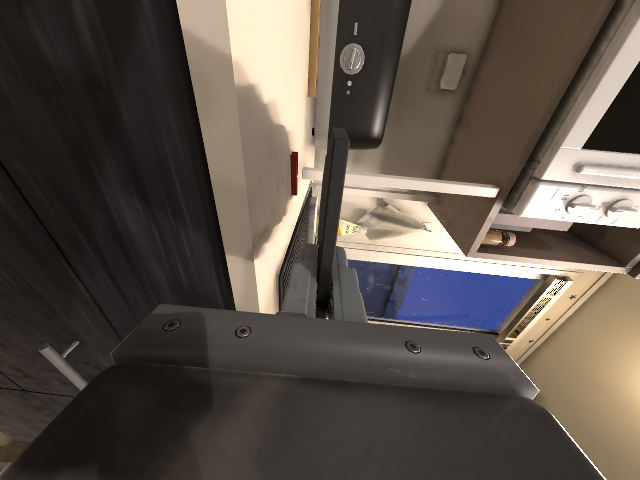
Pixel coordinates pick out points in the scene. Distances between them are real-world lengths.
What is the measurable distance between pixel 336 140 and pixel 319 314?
0.087m

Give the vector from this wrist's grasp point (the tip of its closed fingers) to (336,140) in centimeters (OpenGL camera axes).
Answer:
(0.5, 5.4, 6.9)

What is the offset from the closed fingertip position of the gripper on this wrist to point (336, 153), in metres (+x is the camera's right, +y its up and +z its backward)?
(0.005, 0.049, 0.067)

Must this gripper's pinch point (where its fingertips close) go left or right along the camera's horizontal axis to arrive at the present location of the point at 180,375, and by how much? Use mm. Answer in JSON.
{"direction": "left", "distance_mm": 35}

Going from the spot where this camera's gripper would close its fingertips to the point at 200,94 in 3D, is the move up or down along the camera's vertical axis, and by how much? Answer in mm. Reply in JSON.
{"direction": "up", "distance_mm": 108}

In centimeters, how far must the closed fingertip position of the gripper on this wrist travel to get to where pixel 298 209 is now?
36.3

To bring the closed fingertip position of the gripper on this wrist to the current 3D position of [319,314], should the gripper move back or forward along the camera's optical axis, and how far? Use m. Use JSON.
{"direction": "back", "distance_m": 0.039}

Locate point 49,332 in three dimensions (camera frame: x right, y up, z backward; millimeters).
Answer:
(-421, -144, -356)

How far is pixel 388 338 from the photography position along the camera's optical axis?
7.0 cm

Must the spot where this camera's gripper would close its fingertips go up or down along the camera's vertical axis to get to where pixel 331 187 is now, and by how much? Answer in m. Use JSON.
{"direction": "up", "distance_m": 0.036}

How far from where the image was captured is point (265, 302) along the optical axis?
0.290 meters

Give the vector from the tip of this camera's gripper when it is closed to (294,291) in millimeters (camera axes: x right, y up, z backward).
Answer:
(-14, -12, 56)

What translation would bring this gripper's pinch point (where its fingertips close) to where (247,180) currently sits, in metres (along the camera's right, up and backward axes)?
(-0.061, 0.060, -0.021)

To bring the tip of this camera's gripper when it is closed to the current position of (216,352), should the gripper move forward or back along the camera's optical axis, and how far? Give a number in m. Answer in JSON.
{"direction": "back", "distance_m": 0.103}

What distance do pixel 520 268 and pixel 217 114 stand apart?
123.6 centimetres

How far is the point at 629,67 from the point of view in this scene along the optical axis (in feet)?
1.112

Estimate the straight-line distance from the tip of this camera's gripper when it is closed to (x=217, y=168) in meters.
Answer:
0.107

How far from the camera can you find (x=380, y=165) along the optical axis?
790 mm

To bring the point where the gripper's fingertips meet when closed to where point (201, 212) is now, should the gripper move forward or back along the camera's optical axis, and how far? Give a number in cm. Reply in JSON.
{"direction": "forward", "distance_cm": 5.3}
